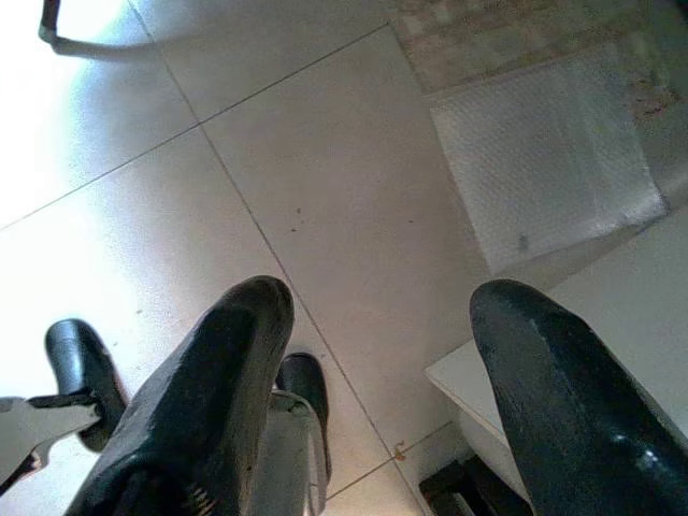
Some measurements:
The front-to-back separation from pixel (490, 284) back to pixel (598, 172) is 582 mm.
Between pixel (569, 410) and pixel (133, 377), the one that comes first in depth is pixel (569, 410).
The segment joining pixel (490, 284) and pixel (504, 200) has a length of 612 mm.
